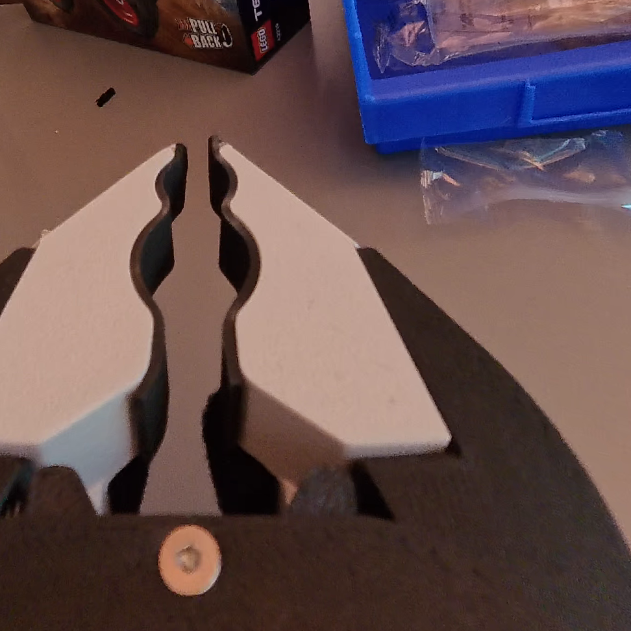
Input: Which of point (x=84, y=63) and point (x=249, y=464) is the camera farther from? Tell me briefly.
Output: My answer is point (x=84, y=63).
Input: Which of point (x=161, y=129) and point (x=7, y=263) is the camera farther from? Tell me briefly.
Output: My answer is point (x=161, y=129).
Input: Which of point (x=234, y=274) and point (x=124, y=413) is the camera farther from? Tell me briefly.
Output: My answer is point (x=234, y=274).
